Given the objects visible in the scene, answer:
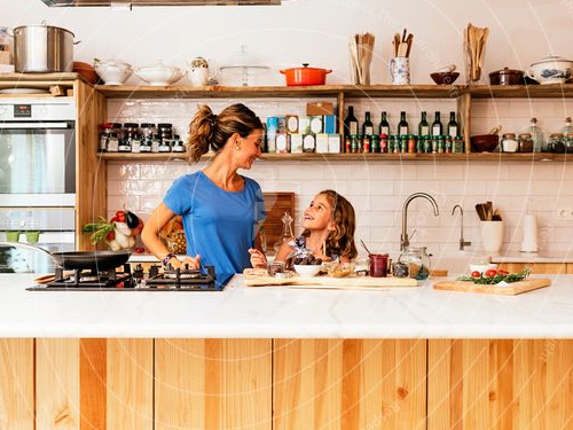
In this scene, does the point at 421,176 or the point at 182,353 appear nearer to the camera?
the point at 182,353

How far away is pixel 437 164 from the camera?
4699 mm

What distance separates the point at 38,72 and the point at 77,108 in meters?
0.32

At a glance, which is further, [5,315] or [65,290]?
[65,290]

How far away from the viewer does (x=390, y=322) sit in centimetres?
159

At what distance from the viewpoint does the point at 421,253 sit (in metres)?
2.54

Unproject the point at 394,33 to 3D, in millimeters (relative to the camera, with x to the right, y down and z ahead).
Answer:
(726, -1216, 4725)

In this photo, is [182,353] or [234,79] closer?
[182,353]

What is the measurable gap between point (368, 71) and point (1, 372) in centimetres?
317

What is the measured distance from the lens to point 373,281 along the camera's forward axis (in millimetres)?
2309

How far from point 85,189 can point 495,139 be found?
2.59 meters

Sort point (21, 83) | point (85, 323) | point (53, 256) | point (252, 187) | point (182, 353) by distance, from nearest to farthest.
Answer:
1. point (85, 323)
2. point (182, 353)
3. point (53, 256)
4. point (252, 187)
5. point (21, 83)

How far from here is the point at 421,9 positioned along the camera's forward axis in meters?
4.76

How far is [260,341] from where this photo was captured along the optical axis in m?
1.91

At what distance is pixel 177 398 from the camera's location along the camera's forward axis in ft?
6.27

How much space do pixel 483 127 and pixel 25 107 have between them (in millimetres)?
2933

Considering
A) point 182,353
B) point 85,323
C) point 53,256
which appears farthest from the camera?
point 53,256

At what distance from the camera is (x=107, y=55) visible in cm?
476

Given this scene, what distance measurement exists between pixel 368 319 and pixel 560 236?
11.5 feet

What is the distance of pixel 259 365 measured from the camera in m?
1.91

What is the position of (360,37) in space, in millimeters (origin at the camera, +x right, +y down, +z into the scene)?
(461, -1110, 4388)

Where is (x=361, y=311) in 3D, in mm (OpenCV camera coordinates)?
(191, 246, 1764)

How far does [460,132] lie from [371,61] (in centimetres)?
76
